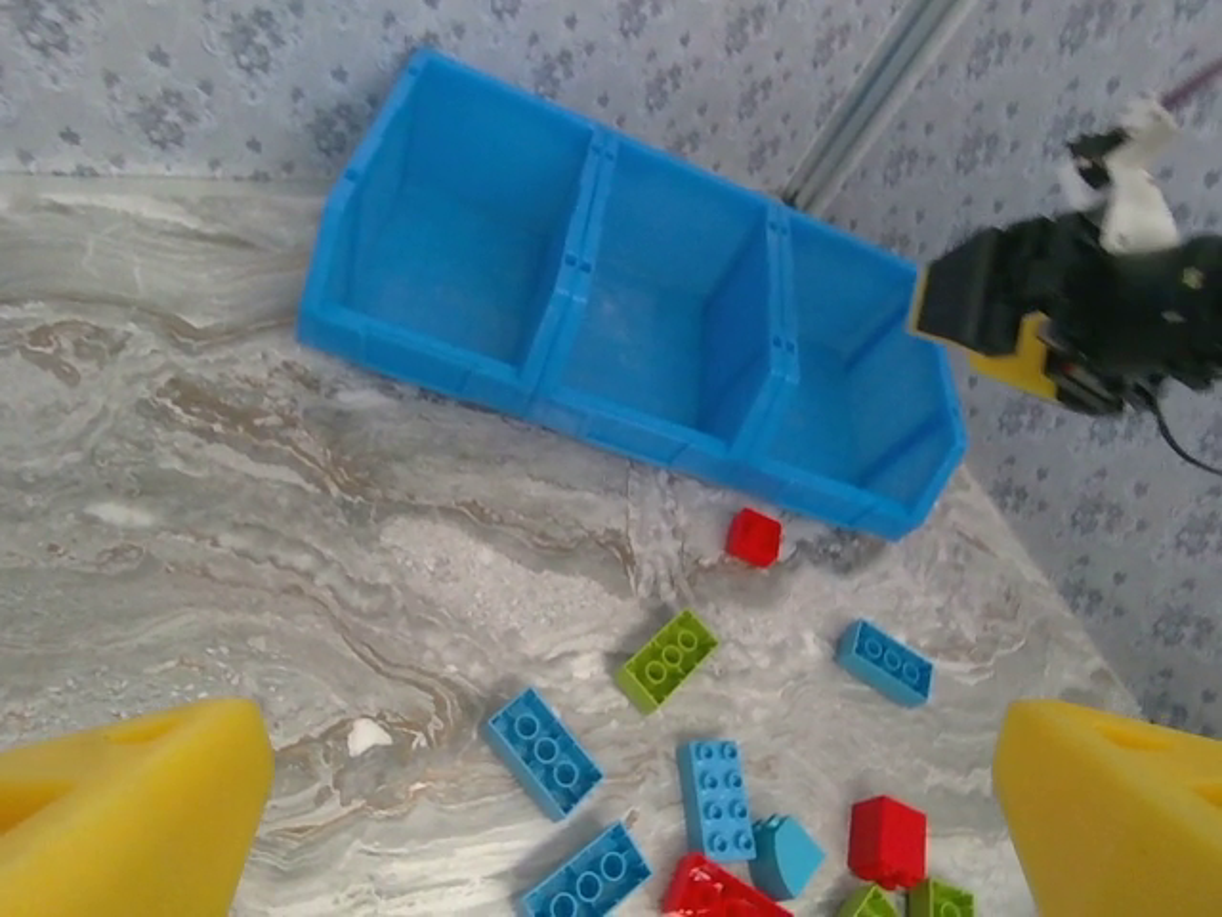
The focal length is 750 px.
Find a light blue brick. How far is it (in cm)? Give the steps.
Pixel: (527, 736)
Edge pixels: (504, 706), (579, 800)
Size in pixels = √((579 - 504)² + (800 - 706)²) = 120 px
True size ≈ 6.4 cm
Depth = focal length × true size / size in pixels = 750 × 6.4 / 120 = 40.0 cm
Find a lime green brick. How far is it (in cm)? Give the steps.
Pixel: (652, 677)
Edge pixels: (647, 641), (685, 679)
Size in pixels = √((685 - 647)² + (679 - 641)²) = 54 px
True size ≈ 3.2 cm
Depth = focal length × true size / size in pixels = 750 × 3.2 / 54 = 44.4 cm
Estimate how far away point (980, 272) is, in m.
0.360
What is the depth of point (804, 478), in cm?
53.9
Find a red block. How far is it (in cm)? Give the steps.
Pixel: (888, 830)
Edge pixels: (851, 841), (925, 845)
Size in pixels = √((925 - 851)² + (845 - 841)²) = 74 px
True size ≈ 4.2 cm
Depth = focal length × true size / size in pixels = 750 × 4.2 / 74 = 42.6 cm
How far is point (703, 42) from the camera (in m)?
0.666
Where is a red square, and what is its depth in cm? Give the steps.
Pixel: (753, 539)
Edge pixels: (729, 527), (779, 548)
Size in pixels = √((779 - 729)² + (548 - 527)²) = 54 px
True size ≈ 3.8 cm
Depth = focal length × true size / size in pixels = 750 × 3.8 / 54 = 52.8 cm
